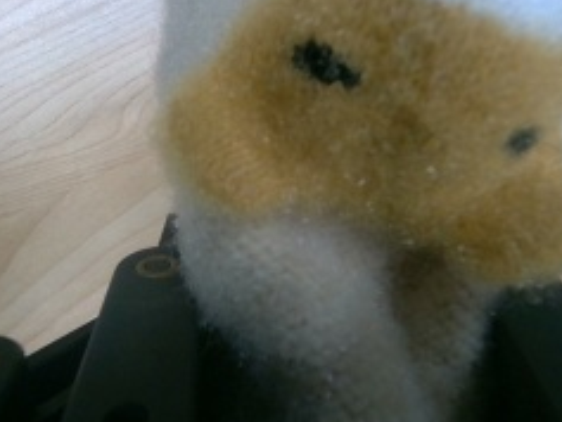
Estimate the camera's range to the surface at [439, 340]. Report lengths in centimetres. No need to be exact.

roughly 7 cm

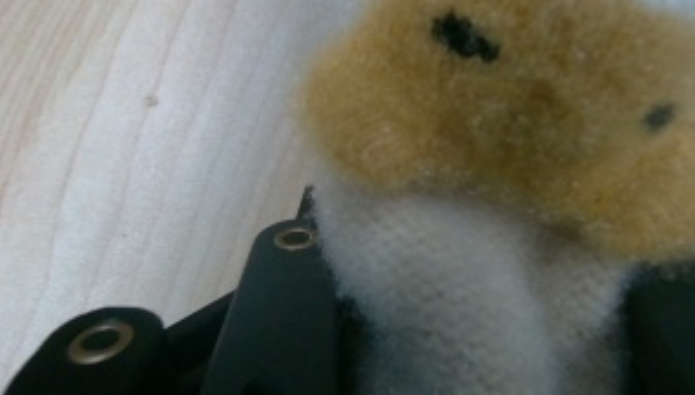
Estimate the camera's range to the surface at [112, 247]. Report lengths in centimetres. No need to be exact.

roughly 15 cm

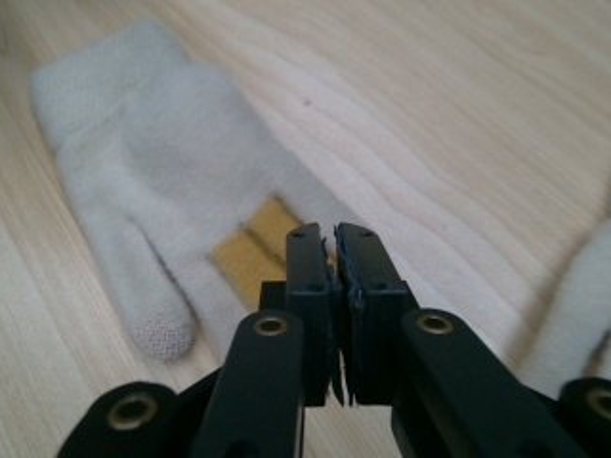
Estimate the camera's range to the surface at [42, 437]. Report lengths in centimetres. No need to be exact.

roughly 15 cm

